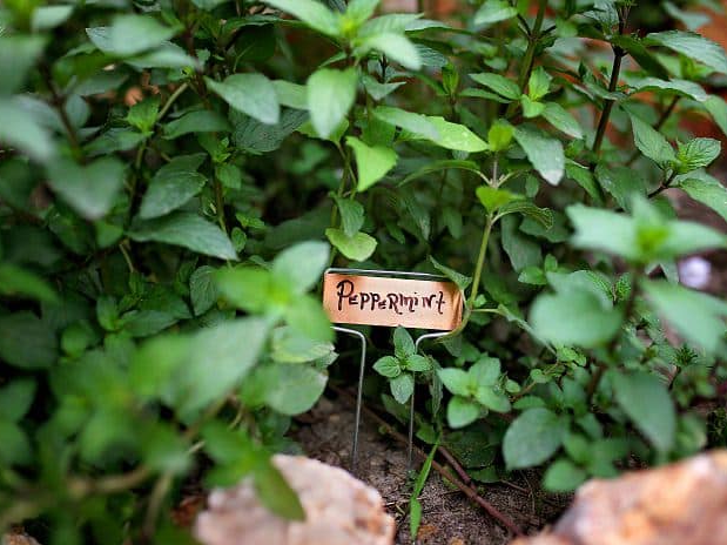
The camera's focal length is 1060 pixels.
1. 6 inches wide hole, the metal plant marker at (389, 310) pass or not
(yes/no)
yes
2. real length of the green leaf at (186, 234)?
2.2 inches or so.
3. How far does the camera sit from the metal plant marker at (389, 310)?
The depth is 24.8 inches.
